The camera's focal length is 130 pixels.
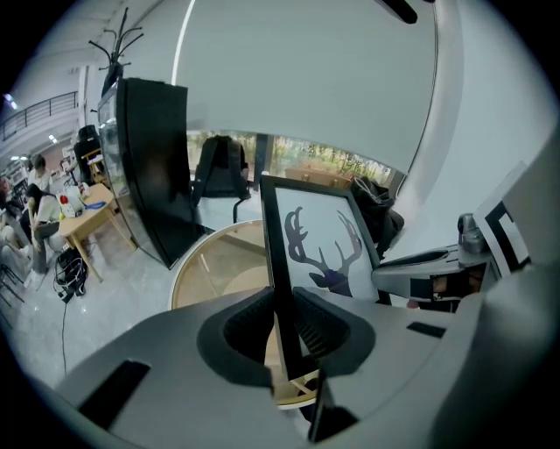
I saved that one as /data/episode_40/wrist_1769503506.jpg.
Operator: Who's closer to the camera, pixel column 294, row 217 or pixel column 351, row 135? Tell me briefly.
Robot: Pixel column 294, row 217, by the look of it.
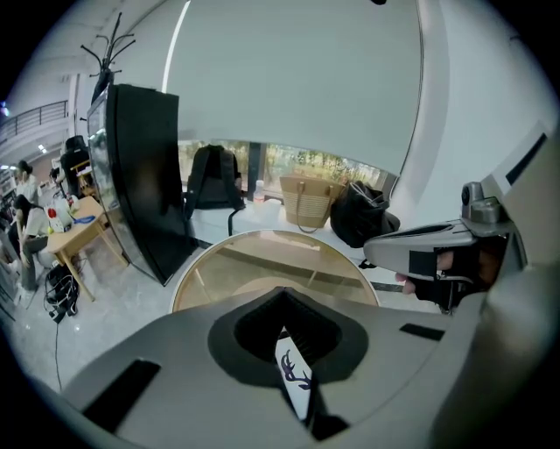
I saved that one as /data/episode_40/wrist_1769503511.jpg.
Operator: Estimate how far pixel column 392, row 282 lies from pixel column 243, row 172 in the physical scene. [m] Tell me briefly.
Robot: Roughly 1.377 m.
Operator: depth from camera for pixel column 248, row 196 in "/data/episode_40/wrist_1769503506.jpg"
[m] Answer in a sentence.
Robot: Its depth is about 0.806 m.
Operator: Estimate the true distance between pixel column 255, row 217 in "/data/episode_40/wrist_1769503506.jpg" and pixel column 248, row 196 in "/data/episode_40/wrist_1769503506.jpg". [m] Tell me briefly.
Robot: About 0.153 m apart.
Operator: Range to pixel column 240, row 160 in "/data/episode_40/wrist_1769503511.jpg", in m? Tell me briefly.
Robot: Close to 0.847 m.
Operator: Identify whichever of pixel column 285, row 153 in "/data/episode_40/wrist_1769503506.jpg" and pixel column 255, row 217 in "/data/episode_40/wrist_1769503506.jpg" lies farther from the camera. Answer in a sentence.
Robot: It's pixel column 285, row 153 in "/data/episode_40/wrist_1769503506.jpg".
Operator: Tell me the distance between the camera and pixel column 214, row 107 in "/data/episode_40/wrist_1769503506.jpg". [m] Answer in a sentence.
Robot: The camera is 0.620 m from pixel column 214, row 107 in "/data/episode_40/wrist_1769503506.jpg".
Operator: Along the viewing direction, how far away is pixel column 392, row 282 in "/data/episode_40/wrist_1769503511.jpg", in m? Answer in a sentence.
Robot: The depth is 0.766 m.
